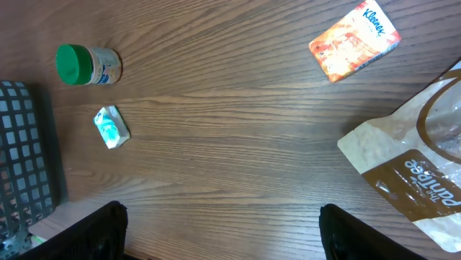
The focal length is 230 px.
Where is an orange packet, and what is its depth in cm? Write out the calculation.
Position in the image: (362, 37)
Endpoints: (340, 20), (368, 63)
Apparent span = √((368 − 340)² + (63 − 20)²) = 51 px
True span ≈ 5.3 cm
Distance = focal length × true span ÷ apparent span = 230 × 5.3 ÷ 51 = 23.9 cm
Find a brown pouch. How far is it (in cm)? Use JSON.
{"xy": [400, 149], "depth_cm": 22.3}
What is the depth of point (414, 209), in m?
0.238
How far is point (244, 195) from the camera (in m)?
0.373
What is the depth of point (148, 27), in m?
0.399
